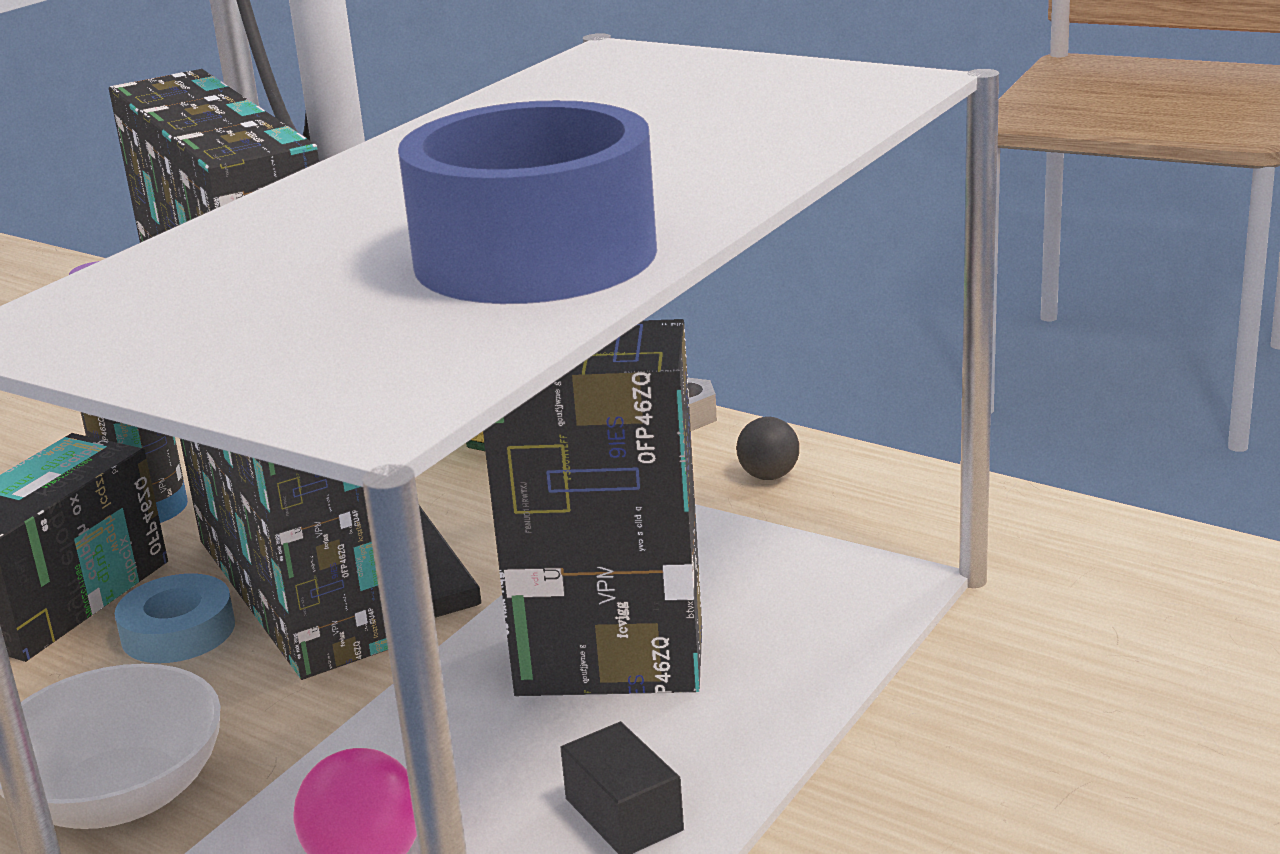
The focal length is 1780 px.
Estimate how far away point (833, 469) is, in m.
1.131
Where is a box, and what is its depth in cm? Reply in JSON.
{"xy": [601, 524], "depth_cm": 87.1}
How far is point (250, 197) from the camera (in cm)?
77.6
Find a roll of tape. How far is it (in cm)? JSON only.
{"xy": [529, 210], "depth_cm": 63.0}
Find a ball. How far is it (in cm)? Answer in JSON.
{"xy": [355, 805], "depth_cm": 77.2}
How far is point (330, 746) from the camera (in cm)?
89.2
